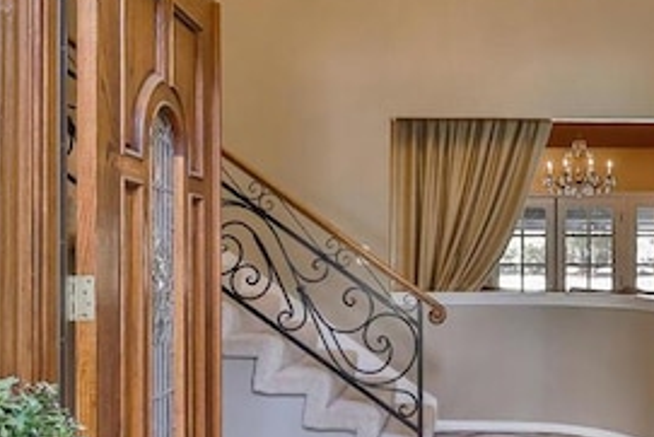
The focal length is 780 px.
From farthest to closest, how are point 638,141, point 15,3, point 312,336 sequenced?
point 638,141, point 312,336, point 15,3

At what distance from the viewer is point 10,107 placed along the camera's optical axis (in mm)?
1750

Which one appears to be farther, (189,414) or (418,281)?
(418,281)

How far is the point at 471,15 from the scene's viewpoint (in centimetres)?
566

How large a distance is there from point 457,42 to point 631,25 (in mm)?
1240

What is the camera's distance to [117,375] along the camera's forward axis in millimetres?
1973

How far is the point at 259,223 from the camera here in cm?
585

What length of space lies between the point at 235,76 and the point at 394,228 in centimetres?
160

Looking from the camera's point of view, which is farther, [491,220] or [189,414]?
[491,220]

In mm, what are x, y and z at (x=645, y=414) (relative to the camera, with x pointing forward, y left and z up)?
(4472, -1946, -1194)

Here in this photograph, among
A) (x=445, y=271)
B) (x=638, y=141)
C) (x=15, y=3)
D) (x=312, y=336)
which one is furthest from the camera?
(x=638, y=141)

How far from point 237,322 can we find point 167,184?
2.45 meters

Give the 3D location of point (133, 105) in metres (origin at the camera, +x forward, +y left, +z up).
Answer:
(2.16, 0.48, 0.28)

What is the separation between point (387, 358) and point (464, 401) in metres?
0.78

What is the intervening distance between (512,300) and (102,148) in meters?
3.98

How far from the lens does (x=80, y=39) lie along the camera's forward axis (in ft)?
6.32

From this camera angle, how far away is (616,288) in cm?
807

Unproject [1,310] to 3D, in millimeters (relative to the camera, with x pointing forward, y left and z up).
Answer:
(1716, 648, -194)

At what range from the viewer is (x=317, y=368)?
15.2 ft

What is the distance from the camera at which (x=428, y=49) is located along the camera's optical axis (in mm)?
5705

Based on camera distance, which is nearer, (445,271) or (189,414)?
(189,414)

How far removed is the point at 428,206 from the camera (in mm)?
6087

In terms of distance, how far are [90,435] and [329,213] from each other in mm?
4077
